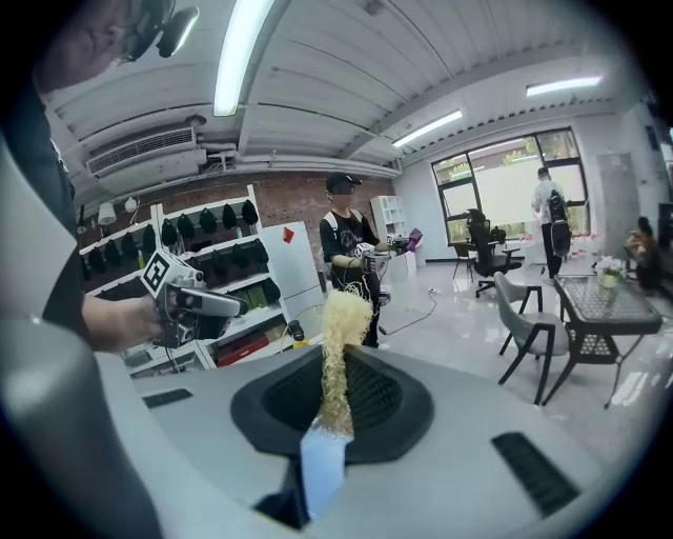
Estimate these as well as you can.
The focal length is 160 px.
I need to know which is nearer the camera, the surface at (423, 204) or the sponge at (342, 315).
sponge at (342, 315)
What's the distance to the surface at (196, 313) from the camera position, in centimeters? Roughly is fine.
19
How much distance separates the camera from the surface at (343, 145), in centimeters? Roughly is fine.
259
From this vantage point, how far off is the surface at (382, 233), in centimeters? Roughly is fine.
351
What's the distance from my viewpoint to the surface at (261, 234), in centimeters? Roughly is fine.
158
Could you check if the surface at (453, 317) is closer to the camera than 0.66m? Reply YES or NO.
NO
